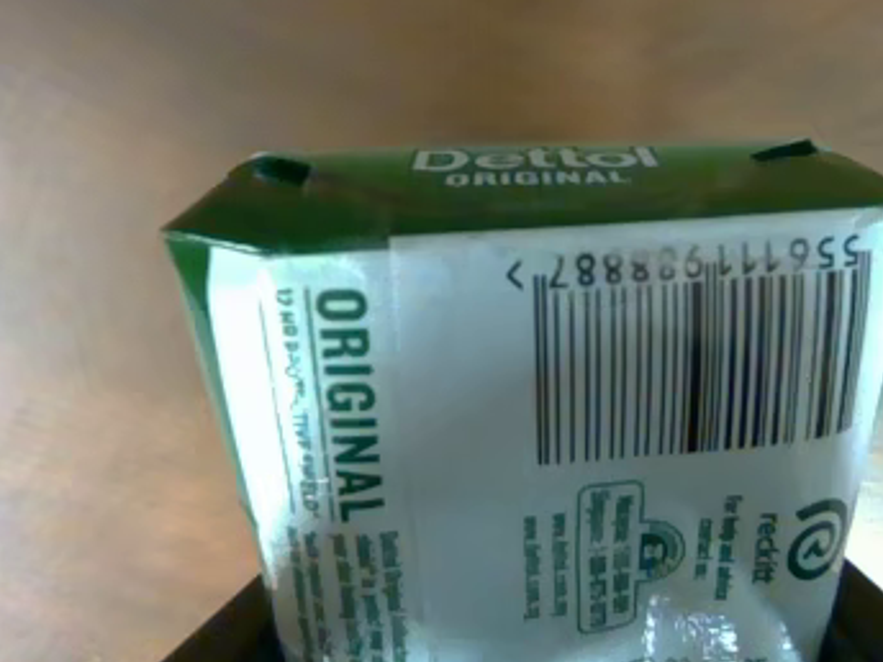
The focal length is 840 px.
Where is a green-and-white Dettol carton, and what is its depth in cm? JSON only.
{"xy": [545, 342], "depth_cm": 6.0}
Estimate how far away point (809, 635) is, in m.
0.07
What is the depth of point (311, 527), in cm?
6.3
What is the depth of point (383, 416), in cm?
6.0
